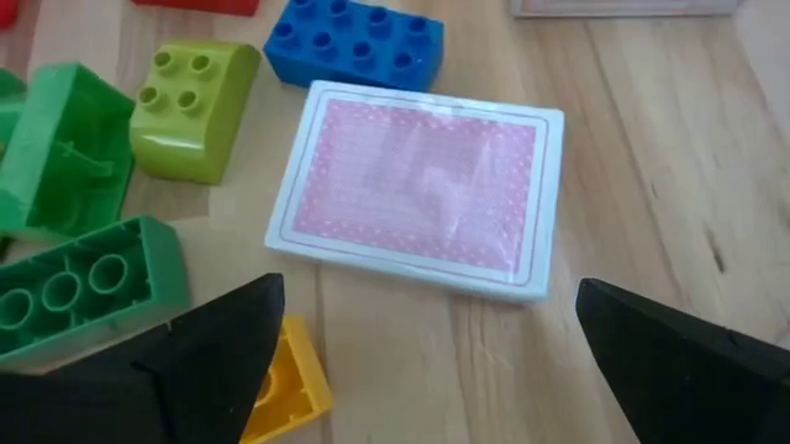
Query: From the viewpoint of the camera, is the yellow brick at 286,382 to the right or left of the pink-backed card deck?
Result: left
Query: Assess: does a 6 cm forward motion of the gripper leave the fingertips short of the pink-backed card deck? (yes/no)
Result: no
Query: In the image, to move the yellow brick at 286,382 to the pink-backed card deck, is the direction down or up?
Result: up
